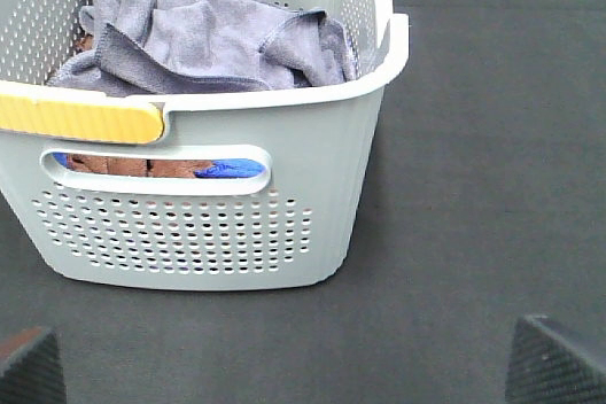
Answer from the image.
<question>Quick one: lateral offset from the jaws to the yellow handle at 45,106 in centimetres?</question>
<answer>left by 10.7 cm</answer>
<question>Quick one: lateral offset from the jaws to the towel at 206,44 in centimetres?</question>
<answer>left by 6.0 cm</answer>
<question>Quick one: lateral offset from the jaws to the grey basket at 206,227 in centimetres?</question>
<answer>left by 4.3 cm</answer>
